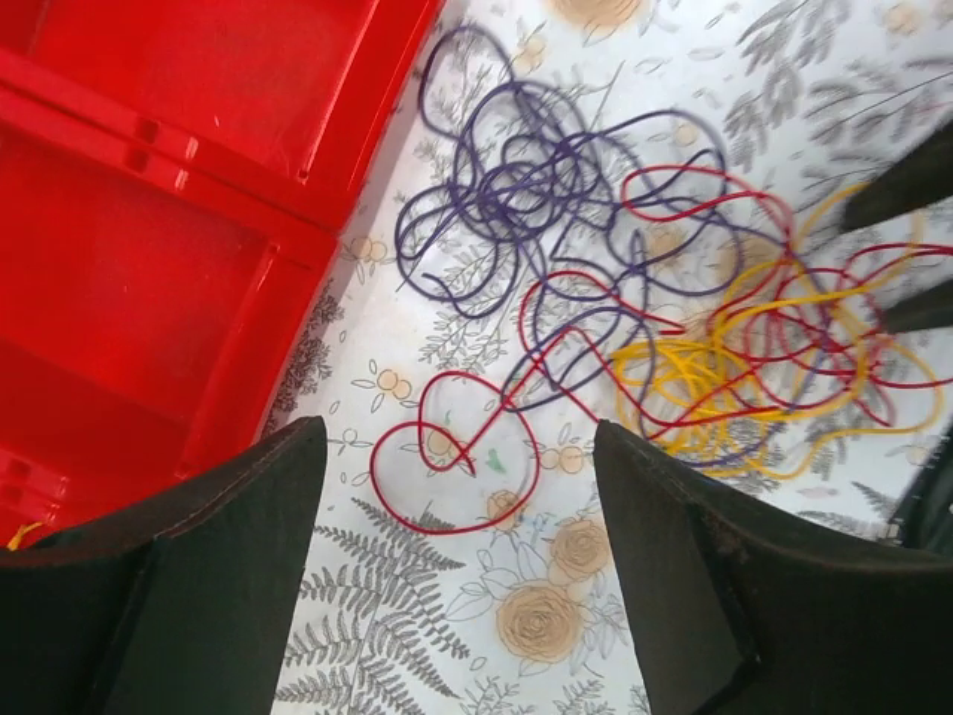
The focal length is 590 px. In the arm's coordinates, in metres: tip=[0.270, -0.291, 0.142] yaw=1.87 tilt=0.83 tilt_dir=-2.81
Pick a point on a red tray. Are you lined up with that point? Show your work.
Red tray: pixel (189, 140)
Going straight down, the gripper lands at: (471, 391)
Offset right in the image ~ -0.087 m
Offset up in the image ~ 0.087 m
Image right, in the arm's axes = (cos(yaw), sin(yaw)) = (cos(1.87), sin(1.87)) = (-0.295, 0.956)
Image up, in the arm's axes = (-sin(yaw), cos(yaw)) = (-0.956, -0.295)
Move = offset right * image right + offset up * image up = -0.087 * (-0.295, 0.956) + 0.087 * (-0.956, -0.295) = (-0.058, -0.109) m
New position = tip + move = (0.270, -0.291) + (-0.058, -0.109) = (0.212, -0.400) m
Length of the move = sqrt((-0.058)**2 + (-0.109)**2) = 0.123 m
Lined up (within 0.02 m)? 0.123 >= 0.02, so no
